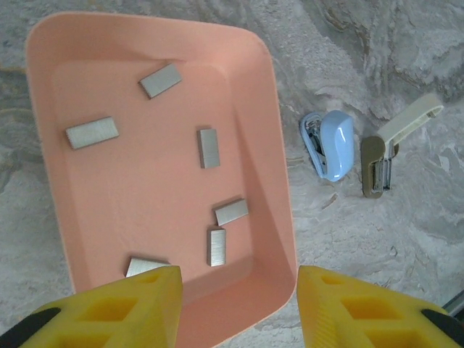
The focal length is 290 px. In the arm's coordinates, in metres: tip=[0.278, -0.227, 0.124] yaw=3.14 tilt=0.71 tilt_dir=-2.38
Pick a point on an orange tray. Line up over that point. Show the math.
Orange tray: at (134, 195)
Spot straight below the gripper: (152, 231)
Offset right in the image: about -0.011 m
Offset up in the image: about 0.024 m
Image right, in the arm's axes = (cos(yaw), sin(yaw)) = (cos(3.14), sin(3.14)) = (-1.000, 0.002)
Image up, in the arm's axes = (-sin(yaw), cos(yaw)) = (-0.002, -1.000)
Move = offset right * image right + offset up * image up = -0.011 * (-1.000, 0.002) + 0.024 * (-0.002, -1.000) = (0.011, -0.024) m
Goal = tip + move = (0.278, -0.227) + (0.011, -0.024) = (0.289, -0.251) m
Length of the move = sqrt(0.011^2 + (-0.024)^2) = 0.026 m
Lined up before moving (within 0.02 m)? 0.026 >= 0.02, so no
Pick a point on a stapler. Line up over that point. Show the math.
Stapler: at (328, 135)
Spot straight below the gripper: (152, 231)
Offset right in the image: about 0.135 m
Offset up in the image: about 0.070 m
Image right, in the arm's axes = (cos(yaw), sin(yaw)) = (cos(3.14), sin(3.14)) = (-1.000, 0.002)
Image up, in the arm's axes = (-sin(yaw), cos(yaw)) = (-0.002, -1.000)
Move = offset right * image right + offset up * image up = 0.135 * (-1.000, 0.002) + 0.070 * (-0.002, -1.000) = (-0.135, -0.070) m
Goal = tip + move = (0.278, -0.227) + (-0.135, -0.070) = (0.143, -0.297) m
Length of the move = sqrt((-0.135)^2 + (-0.070)^2) = 0.152 m
Lined up before moving (within 0.02 m)? 0.152 >= 0.02, so no
